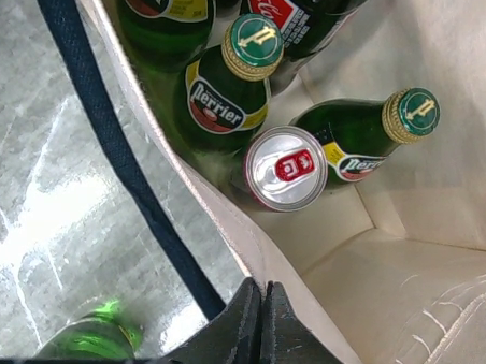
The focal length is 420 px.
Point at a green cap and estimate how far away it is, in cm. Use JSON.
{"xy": [253, 44], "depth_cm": 19.2}
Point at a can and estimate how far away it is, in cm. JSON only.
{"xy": [283, 168], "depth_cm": 25.5}
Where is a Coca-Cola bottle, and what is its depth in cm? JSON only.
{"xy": [310, 9], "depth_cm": 21.4}
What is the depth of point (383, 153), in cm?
25.8
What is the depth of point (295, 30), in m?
0.234
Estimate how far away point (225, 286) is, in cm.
38.4
